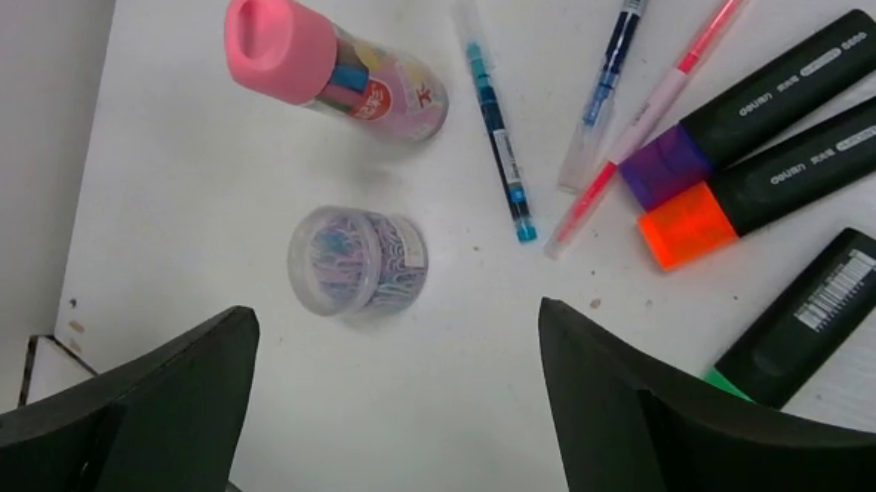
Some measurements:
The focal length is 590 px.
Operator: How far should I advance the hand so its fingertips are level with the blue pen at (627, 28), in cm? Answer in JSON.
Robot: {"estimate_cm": 16.6}
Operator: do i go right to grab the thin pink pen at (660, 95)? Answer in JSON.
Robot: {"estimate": true}
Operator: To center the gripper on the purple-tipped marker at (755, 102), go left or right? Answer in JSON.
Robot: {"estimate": "right"}
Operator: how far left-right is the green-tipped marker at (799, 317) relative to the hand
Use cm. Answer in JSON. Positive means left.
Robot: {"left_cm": -14.9}
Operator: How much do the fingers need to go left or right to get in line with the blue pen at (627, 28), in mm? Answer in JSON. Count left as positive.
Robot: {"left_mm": -103}
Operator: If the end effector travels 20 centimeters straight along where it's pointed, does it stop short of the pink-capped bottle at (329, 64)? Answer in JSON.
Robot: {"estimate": false}
